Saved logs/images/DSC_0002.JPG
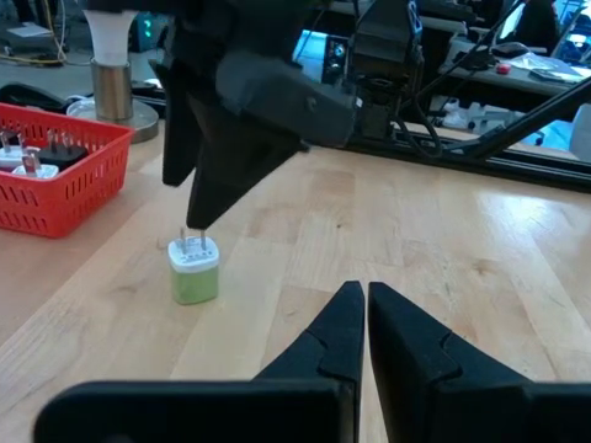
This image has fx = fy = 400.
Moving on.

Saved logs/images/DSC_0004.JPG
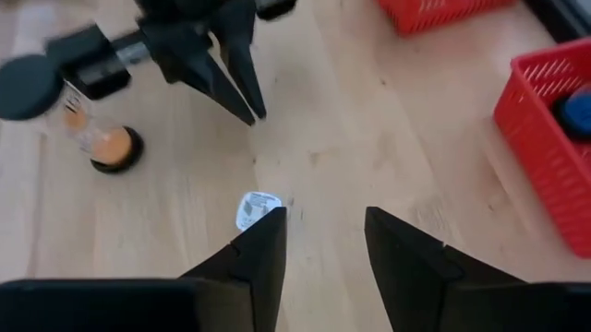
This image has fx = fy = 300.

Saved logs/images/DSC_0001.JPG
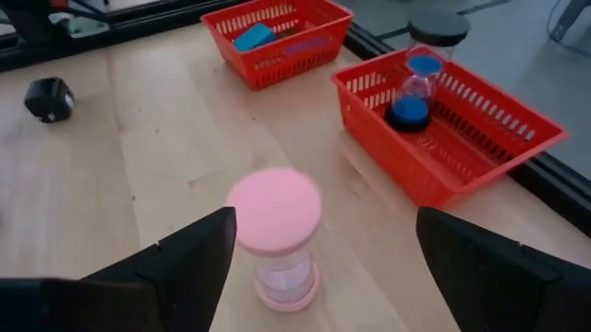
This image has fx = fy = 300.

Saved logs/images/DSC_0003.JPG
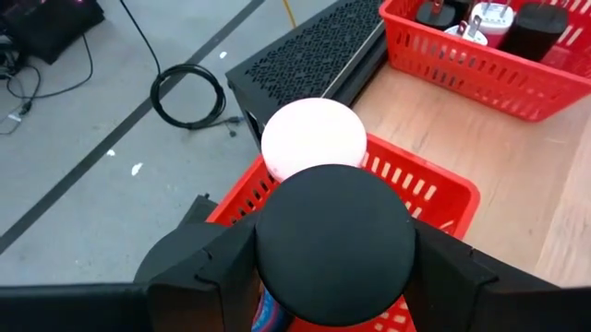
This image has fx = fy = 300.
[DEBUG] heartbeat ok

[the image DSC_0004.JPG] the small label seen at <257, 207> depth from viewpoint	0.205 meters
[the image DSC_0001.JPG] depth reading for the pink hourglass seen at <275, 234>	0.126 meters
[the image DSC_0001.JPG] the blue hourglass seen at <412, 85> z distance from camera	0.275 meters
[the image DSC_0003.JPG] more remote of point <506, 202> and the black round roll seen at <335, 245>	Point <506, 202>
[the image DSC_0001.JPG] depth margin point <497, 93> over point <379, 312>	0.052 meters
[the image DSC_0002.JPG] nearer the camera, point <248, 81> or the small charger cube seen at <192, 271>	Point <248, 81>
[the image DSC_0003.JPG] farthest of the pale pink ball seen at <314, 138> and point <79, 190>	Point <79, 190>
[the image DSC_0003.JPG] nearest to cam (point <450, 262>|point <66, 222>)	Point <450, 262>
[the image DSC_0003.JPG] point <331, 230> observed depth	0.083 meters
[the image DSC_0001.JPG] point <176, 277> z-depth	0.066 meters
